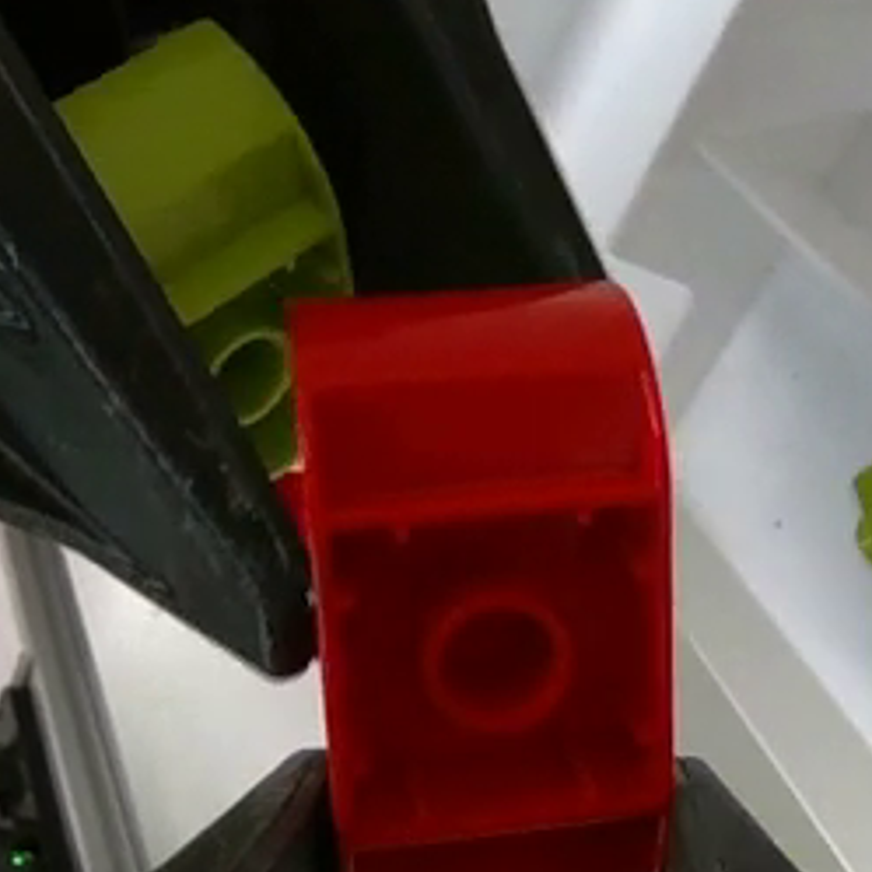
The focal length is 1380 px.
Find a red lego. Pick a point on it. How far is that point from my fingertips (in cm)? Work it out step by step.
Where the fingertips would meet: at (499, 786), depth ≈ 14.9 cm
Red lego: at (481, 604), depth ≈ 11.9 cm
Forward = object depth - fingertip depth = 11.9 - 14.9 = -3.0 cm
Right of the fingertips ≈ 0.0 cm
Down from the fingertips ≈ -2.0 cm
Total distance = √(forward² + right² + down²) = √((-3.0)² + 0.0² + (-2.0)²) = 3.6 cm
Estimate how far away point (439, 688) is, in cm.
12.2
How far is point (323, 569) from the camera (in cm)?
11.5
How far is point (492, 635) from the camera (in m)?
0.122
